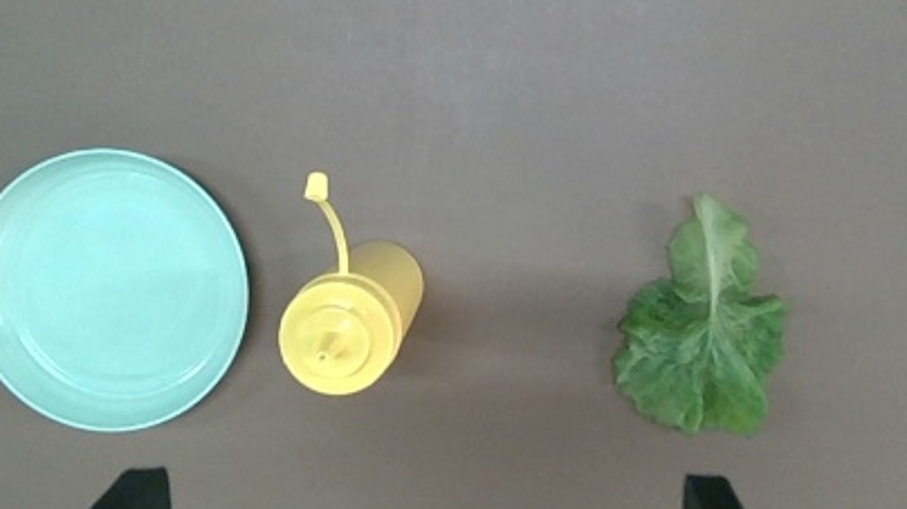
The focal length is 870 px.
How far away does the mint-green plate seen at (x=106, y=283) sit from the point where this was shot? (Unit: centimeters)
Approximately 62 centimeters.
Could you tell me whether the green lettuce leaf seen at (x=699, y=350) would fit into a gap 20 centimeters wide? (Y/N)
Y
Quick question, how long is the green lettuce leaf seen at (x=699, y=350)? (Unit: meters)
Maybe 0.16 meters.
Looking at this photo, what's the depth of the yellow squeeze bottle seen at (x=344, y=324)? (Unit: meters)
I'd estimate 0.45 meters.
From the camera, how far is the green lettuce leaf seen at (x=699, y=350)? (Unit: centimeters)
It's about 61 centimeters away.
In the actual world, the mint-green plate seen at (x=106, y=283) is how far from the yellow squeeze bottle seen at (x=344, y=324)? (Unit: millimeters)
The distance is about 260 millimeters.
